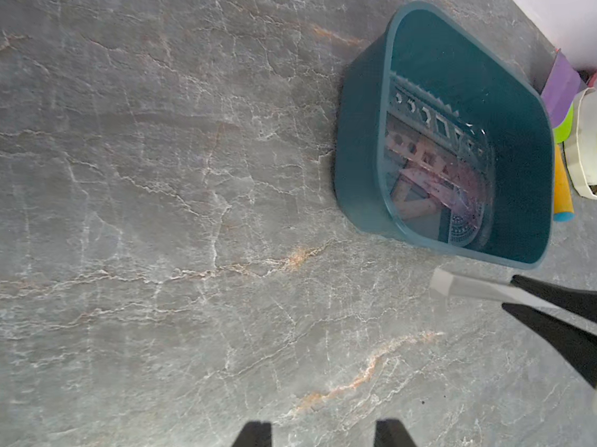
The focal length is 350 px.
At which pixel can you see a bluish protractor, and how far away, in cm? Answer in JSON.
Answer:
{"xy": [463, 225], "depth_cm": 36.4}

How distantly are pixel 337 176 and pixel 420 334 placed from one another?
165 mm

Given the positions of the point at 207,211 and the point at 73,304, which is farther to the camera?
the point at 207,211

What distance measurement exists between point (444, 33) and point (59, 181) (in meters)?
0.278

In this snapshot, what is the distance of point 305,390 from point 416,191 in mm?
189

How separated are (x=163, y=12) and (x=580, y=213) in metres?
0.622

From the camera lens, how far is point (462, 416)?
354 millimetres

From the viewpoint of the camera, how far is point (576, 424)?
19.57 inches

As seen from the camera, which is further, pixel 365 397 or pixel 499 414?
pixel 499 414

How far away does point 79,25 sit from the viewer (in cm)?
20.0

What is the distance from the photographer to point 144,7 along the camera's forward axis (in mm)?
217

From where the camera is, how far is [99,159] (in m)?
0.200

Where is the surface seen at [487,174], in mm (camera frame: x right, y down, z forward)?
(212, -51, 391)

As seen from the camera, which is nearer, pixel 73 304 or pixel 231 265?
pixel 73 304

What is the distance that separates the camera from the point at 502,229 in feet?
1.233

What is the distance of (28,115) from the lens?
0.186m

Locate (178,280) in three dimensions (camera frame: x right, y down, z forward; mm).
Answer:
(-72, 32, 217)

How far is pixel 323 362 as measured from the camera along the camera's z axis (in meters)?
0.268
